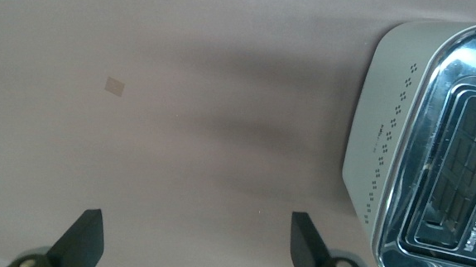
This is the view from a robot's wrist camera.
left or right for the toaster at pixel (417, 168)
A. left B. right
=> B
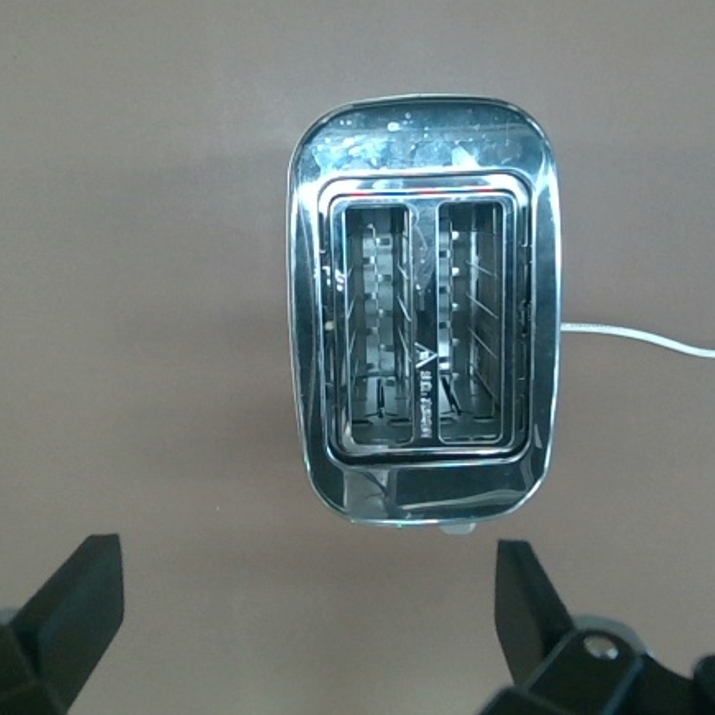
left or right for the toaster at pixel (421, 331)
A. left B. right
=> B
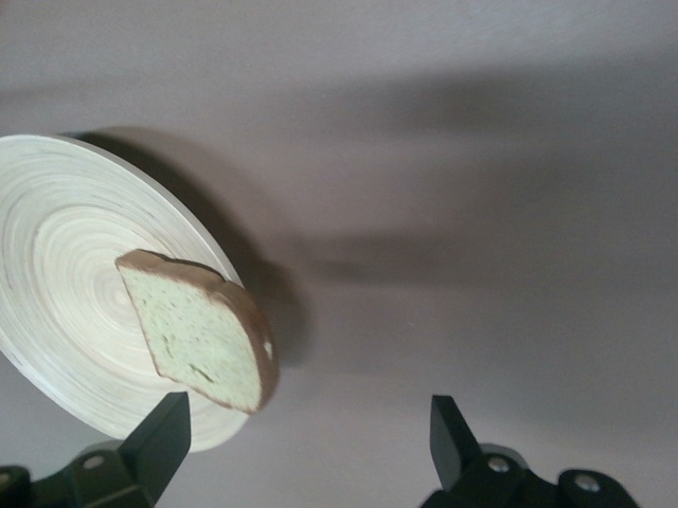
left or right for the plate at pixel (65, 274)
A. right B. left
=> B
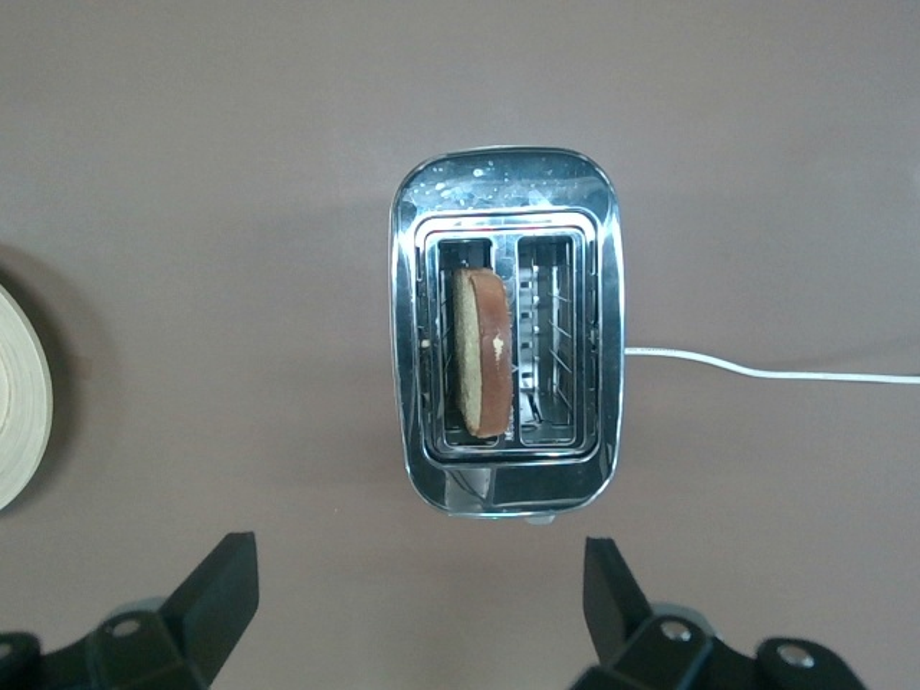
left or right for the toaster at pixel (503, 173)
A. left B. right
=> B
